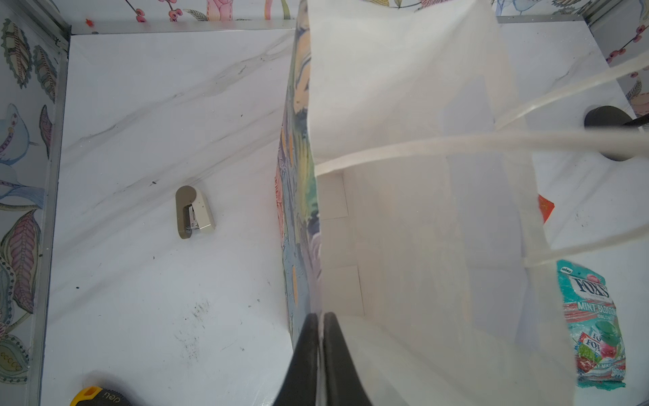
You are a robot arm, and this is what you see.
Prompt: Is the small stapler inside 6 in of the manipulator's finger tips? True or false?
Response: False.

